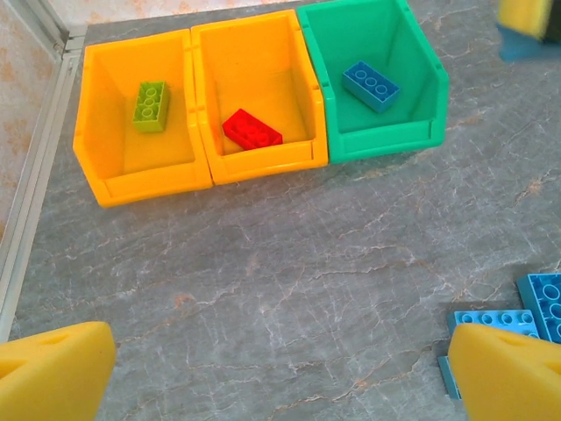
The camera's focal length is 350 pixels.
Q1. If the red brick located at (252, 130) and the lime brick located at (152, 106) traded places, would the red brick located at (252, 130) then be on the left or right of the lime brick located at (152, 106) in the photo?
A1. left

Q2. Which is horizontally closer to the image's right edge, the red brick located at (252, 130) or the lime brick located at (152, 106)?
A2. the red brick

